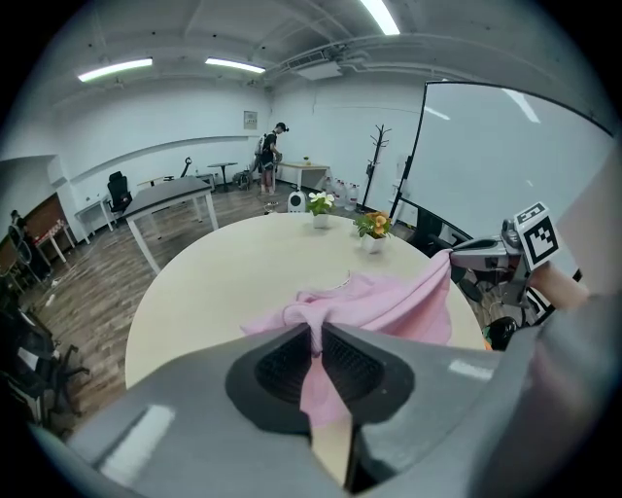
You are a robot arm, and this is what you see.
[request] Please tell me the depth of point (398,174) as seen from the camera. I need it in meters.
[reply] 2.26 metres.
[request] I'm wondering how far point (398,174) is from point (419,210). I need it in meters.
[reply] 1.78 metres.
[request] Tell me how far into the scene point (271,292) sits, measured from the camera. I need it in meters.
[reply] 0.34 metres.
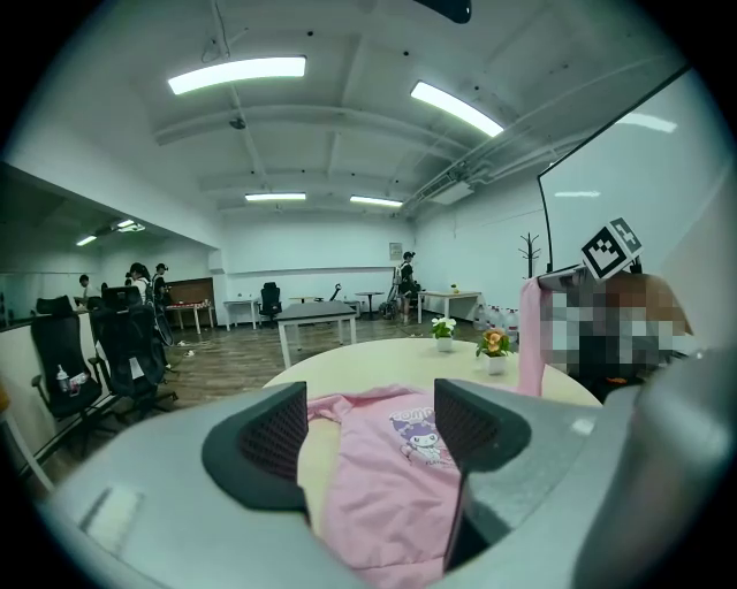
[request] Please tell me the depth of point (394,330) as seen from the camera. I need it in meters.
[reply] 3.52 metres.
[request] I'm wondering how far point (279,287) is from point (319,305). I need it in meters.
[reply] 2.77 metres.
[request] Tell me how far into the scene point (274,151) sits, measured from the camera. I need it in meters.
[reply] 2.27 metres.
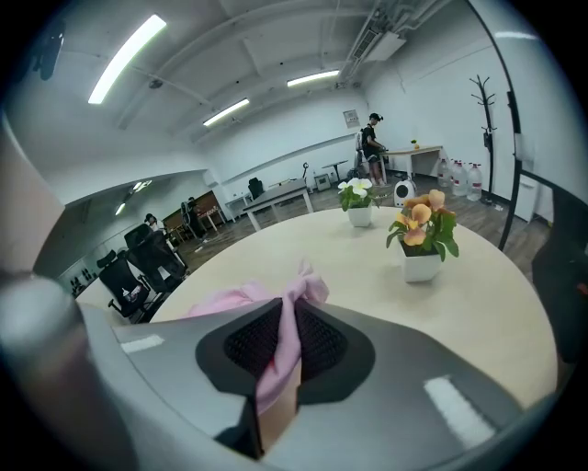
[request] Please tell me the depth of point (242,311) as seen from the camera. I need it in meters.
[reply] 0.08 metres.
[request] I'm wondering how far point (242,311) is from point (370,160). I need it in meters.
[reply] 3.46 metres.
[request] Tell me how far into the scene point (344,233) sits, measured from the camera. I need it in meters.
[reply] 0.42 metres.
